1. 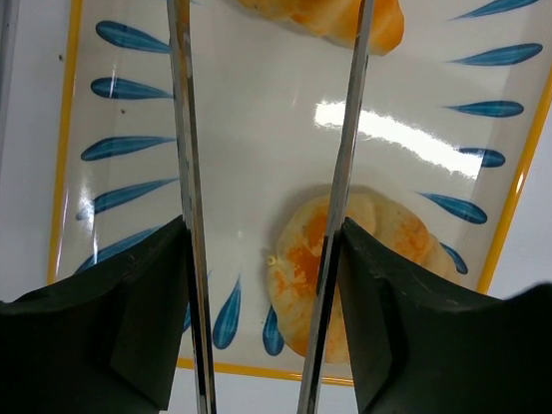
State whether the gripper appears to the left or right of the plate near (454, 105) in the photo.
Left
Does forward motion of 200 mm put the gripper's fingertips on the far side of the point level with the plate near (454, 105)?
Yep
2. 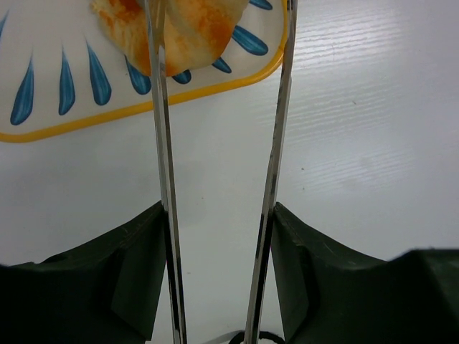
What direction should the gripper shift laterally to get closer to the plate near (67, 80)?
Left
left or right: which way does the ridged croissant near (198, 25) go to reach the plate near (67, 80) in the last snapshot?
Left
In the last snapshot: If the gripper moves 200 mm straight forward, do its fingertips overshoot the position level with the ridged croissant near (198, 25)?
Yep
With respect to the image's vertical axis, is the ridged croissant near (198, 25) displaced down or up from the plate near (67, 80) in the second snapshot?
Up
